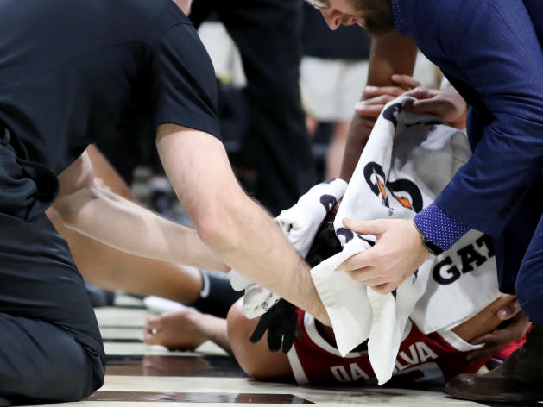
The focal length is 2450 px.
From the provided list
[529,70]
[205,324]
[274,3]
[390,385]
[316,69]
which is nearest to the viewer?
[529,70]

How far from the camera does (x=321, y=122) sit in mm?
16345

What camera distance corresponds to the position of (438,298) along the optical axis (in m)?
4.51

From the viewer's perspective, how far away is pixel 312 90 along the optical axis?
1455 centimetres

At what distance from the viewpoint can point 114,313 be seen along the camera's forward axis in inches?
316

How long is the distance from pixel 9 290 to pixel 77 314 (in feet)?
0.60

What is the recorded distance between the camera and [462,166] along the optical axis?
408cm

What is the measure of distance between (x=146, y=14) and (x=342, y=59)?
10.3 meters

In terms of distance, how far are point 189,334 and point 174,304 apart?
75 cm

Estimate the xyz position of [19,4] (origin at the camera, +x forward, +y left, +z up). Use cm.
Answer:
(424, 44, 34)

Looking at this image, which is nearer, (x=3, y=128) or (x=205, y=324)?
(x=3, y=128)

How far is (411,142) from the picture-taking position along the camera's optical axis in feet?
15.8

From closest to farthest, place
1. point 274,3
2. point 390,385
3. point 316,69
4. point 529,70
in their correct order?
point 529,70
point 390,385
point 274,3
point 316,69

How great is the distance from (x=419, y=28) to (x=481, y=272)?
67 cm

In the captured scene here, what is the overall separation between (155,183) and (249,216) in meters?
13.0

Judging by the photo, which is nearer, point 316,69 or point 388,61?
point 388,61

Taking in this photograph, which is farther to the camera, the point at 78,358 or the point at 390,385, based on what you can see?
the point at 390,385

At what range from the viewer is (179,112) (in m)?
4.12

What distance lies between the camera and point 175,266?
6.30 metres

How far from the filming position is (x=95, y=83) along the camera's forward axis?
167 inches

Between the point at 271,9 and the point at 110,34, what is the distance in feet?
12.5

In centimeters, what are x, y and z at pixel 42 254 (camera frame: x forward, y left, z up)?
(421, 39, -9)

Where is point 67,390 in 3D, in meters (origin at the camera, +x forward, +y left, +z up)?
(4.20, 0.35, -0.32)
